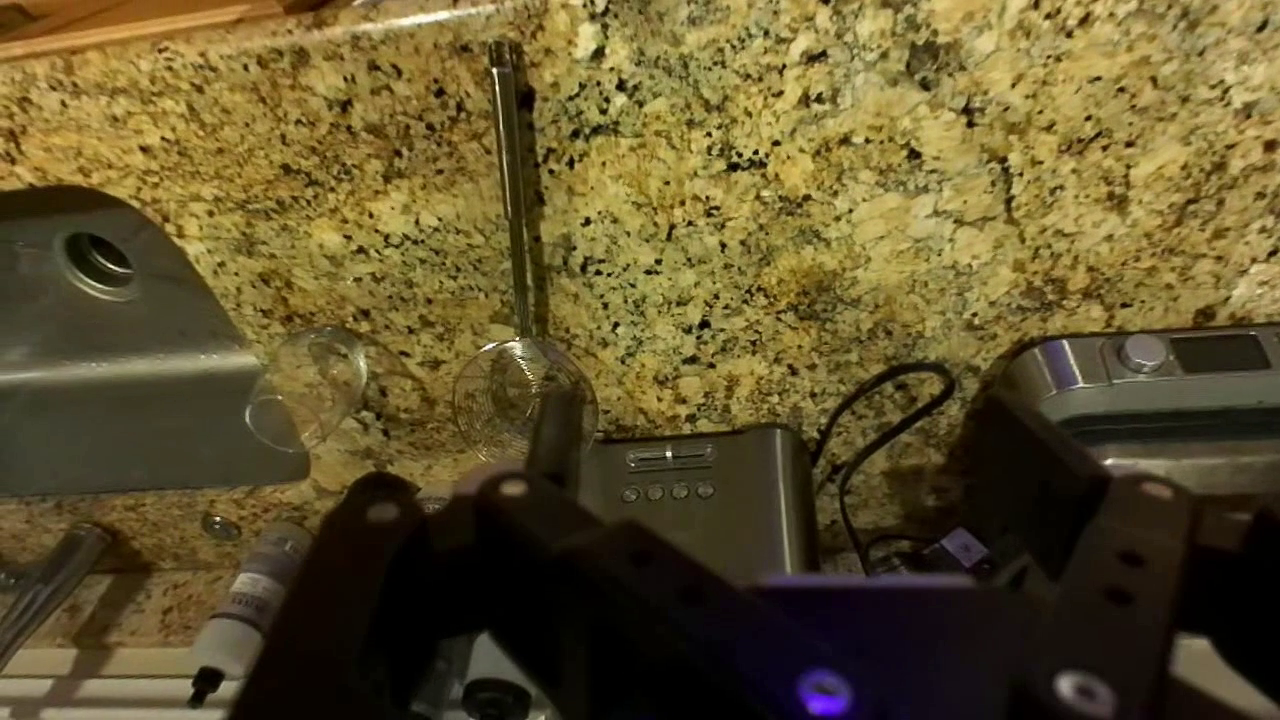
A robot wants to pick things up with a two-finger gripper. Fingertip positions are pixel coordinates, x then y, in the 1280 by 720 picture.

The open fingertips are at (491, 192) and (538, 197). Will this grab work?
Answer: Yes

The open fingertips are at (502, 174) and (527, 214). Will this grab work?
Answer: No

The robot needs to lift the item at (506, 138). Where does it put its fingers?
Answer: [[496, 213], [539, 215]]

